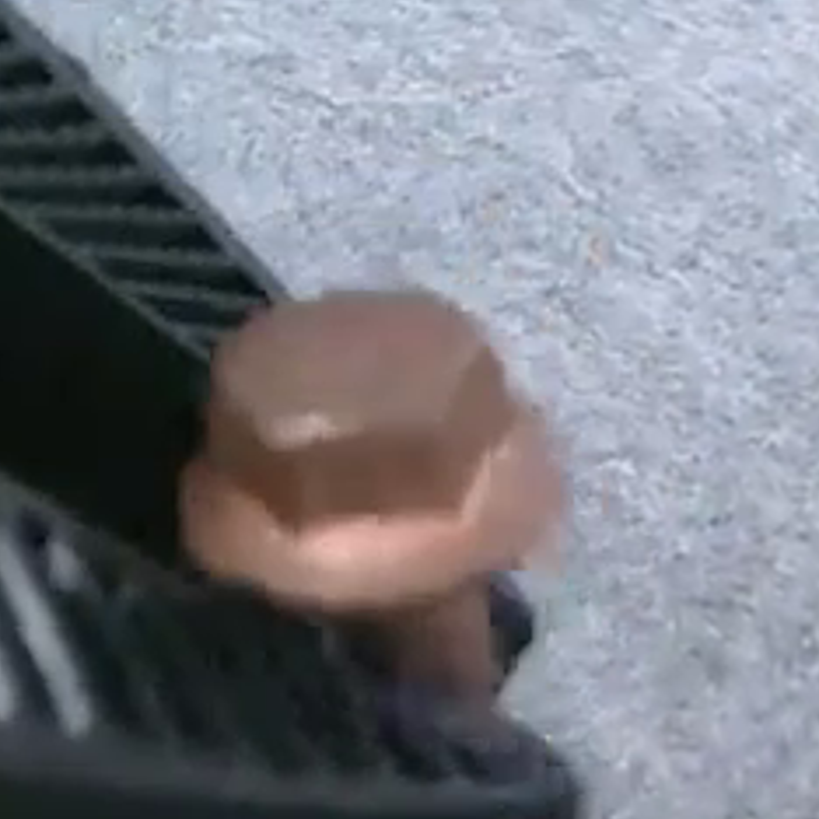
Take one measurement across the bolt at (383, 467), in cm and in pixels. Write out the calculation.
True span ≈ 1.9 cm
Edges: (317, 609), (459, 308)
Span in the image = sqrt((459 - 317)^2 + (609 - 308)^2) = 333 px
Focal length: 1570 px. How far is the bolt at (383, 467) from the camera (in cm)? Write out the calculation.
Distance from the camera = focal length * true span / span in the image = 1570 * 1.9 / 333 = 9.0 cm
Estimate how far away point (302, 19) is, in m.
0.41
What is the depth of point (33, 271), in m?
0.10
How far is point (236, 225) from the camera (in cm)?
35.4
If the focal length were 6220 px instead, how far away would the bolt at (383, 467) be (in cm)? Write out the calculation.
Distance from the camera = focal length * true span / span in the image = 6220 * 1.9 / 333 = 35.5 cm
